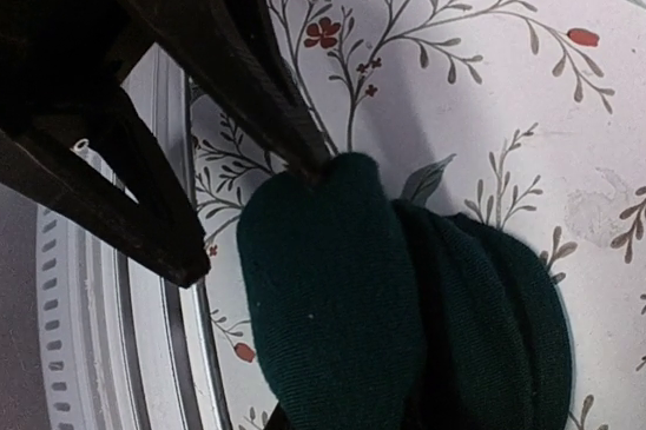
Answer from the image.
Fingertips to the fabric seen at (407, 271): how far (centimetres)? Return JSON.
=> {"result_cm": 4.1}
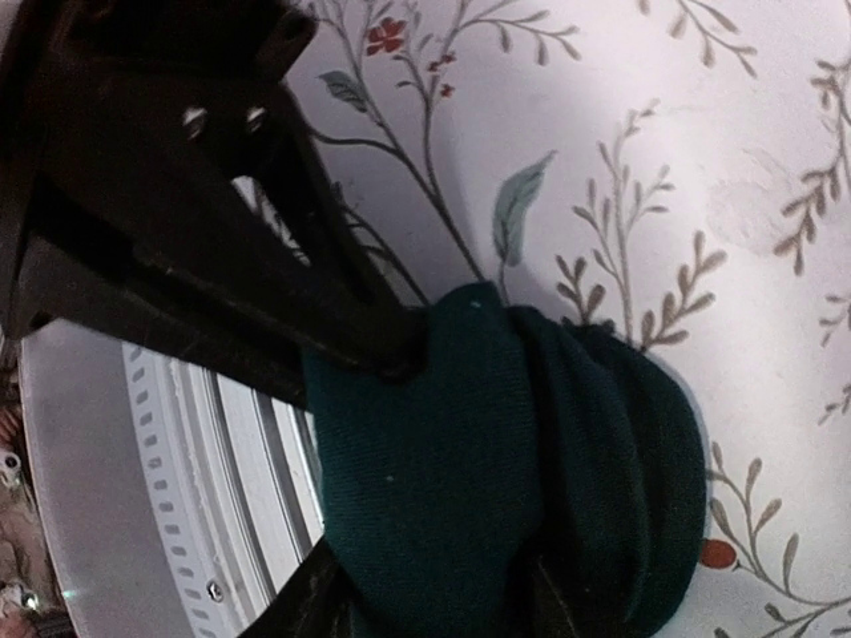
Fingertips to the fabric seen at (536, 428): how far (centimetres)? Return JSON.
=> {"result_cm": 3.9}
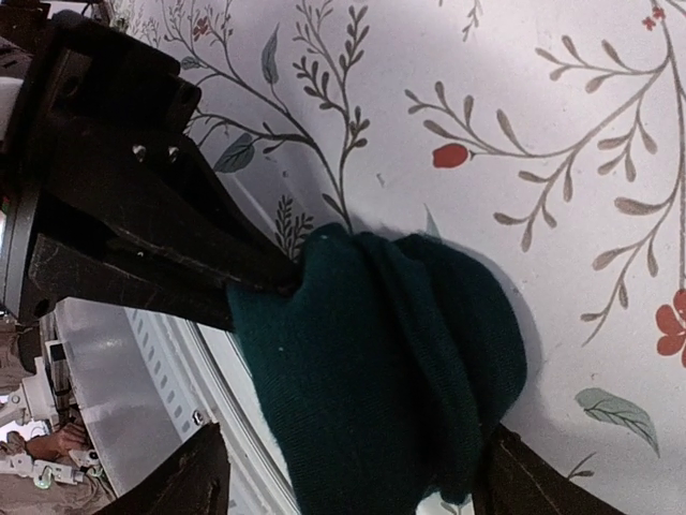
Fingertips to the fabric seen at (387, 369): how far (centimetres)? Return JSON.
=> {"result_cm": 3.0}
